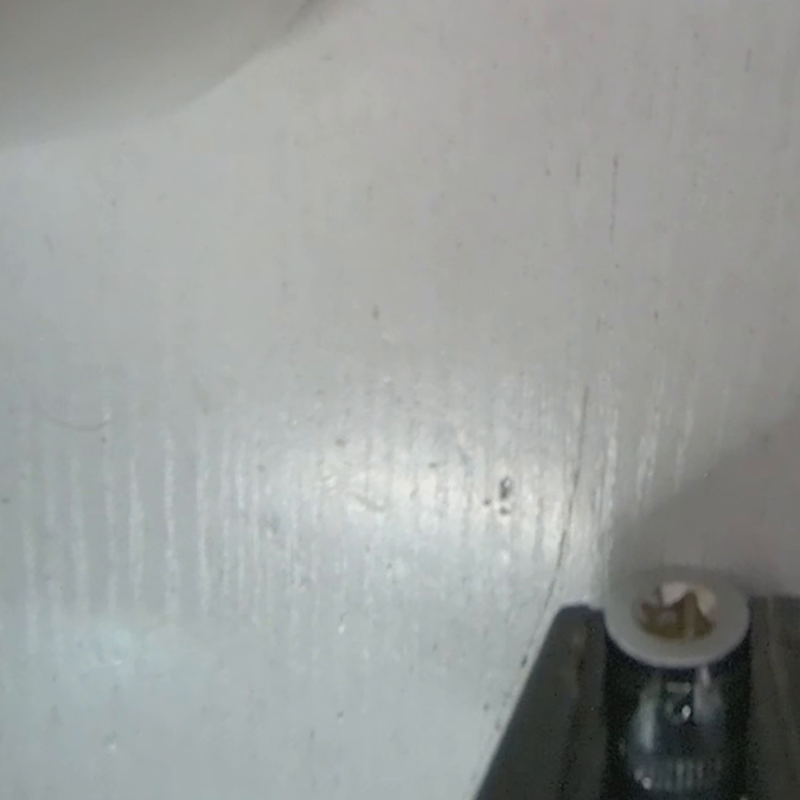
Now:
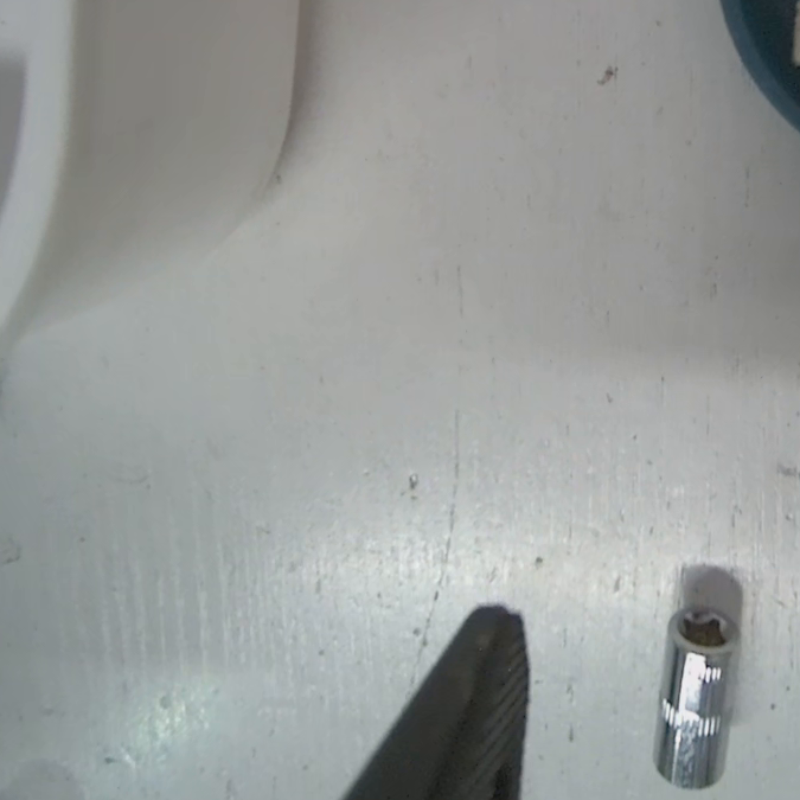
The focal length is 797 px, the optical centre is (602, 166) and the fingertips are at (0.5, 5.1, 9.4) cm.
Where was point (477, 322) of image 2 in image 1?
[636, 254]
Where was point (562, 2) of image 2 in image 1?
out of view
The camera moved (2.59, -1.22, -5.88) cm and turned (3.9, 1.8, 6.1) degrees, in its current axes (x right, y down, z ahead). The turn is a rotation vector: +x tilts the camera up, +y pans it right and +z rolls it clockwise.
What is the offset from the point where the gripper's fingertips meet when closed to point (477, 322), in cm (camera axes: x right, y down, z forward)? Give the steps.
Same point in image 1: (636, 254)
Lens distortion: small
Without the rotation = (636, 254) rotated by (-3.9, -1.8, -6.1) degrees = (623, 306)
Parallax in x = 623 − 477 = 146 px
Pixels from centre = 623 − 602 = 21 px
Depth = (focal length × move right − pixels from centre × move ahead) / parallax = (797 × 2.59 − 21 × (-5.88)) / 146 = (2064.23 − (-123.48)) / 146 = 2187.71 / 146 = 15.0 cm
Right of the camera ≈ -2.4 cm
Down from the camera ≈ 2.7 cm
Offset = (right, down, depth) − fingertips = (-2.4, 2.7, 15.0) − (0.5, 5.1, 9.4) = (-2.9, -2.4, 5.6) cm
If I closed now, would that point be between the fingertips? no
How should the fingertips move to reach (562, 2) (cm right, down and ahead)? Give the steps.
Same point in image 1: out of view, so can't triangulate
Estimated depth ≈ 14.4 cm
Right of the camera ≈ -0.7 cm
Down from the camera ≈ -2.8 cm
Offset = (right, down, depth) − fingertips = (-0.7, -2.8, 14.4) − (0.5, 5.1, 9.4) = (-1.2, -7.9, 5.0) cm
If I closed now, would that point be between the fingertips? no
